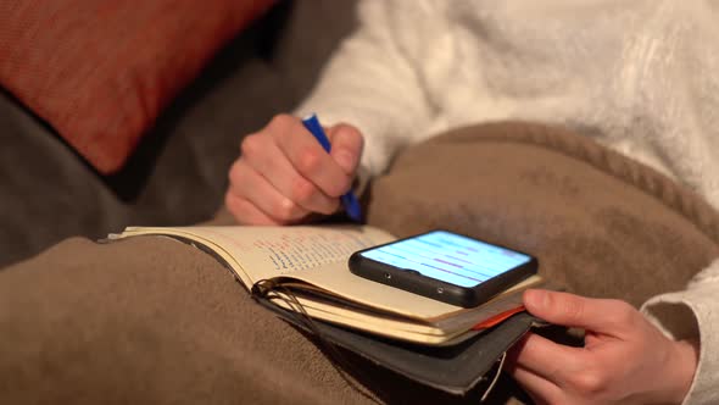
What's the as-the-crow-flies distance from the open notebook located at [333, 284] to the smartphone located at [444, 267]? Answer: Somewhere around 3.3 inches.
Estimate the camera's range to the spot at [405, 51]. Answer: I'd say 36.9 inches.
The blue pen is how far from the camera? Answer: Its depth is about 28.3 inches.
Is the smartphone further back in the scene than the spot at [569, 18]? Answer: no
